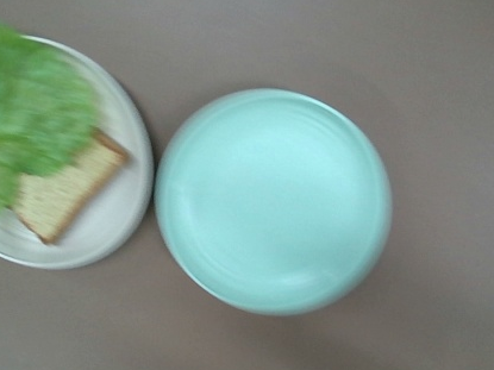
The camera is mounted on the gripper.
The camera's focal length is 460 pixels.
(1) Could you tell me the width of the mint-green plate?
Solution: That'd be about 20.8 centimeters.
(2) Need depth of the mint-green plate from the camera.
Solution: Somewhere near 42.0 centimeters.
